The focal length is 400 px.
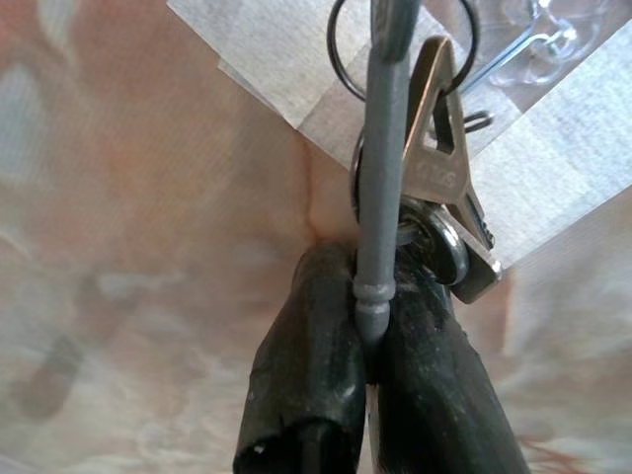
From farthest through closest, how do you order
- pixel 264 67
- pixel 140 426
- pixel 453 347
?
1. pixel 140 426
2. pixel 264 67
3. pixel 453 347

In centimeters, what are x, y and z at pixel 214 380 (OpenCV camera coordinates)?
(-4.0, 6.0, 15.6)

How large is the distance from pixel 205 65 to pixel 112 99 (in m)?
0.025

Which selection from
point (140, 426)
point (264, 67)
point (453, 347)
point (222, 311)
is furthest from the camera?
point (140, 426)

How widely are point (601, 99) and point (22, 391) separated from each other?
0.224 m

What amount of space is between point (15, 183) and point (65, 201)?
13mm

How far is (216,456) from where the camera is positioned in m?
0.185

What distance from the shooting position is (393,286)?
65mm

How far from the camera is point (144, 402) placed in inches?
6.63

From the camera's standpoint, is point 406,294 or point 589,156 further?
point 589,156

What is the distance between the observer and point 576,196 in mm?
94

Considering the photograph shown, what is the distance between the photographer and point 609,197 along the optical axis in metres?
0.094

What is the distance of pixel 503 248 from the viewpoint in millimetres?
93

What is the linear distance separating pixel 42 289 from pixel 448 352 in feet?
0.441

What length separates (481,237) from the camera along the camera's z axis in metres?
0.083

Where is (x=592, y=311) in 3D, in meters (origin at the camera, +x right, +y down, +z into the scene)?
(0.079, 0.024, 0.113)

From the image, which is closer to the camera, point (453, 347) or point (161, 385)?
point (453, 347)

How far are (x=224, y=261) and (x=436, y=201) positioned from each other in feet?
0.222

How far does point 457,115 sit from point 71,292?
13.2 cm

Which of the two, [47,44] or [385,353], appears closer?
[385,353]

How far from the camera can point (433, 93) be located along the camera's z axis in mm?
70

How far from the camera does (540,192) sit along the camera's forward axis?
0.095 meters

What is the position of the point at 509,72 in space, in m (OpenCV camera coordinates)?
(0.040, -0.033, 0.082)
